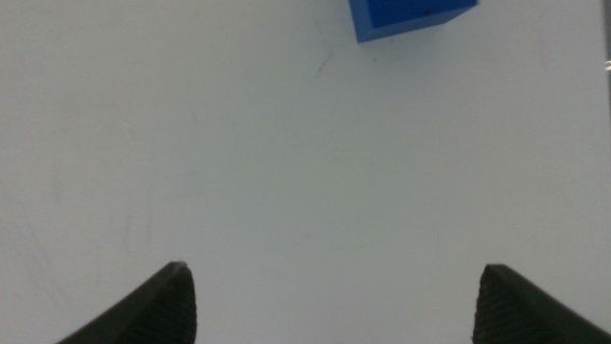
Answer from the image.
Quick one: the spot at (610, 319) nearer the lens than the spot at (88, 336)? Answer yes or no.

no

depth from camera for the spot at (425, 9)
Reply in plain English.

0.227 meters or so.

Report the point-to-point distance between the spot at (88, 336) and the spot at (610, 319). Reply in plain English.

Best guess: 0.327 meters.

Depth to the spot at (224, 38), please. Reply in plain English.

Depth: 0.277 meters.

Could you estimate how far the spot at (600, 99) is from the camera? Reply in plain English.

Roughly 0.285 meters.

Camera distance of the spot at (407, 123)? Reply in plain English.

That's 0.286 meters.

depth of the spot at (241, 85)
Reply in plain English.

That's 0.281 meters.

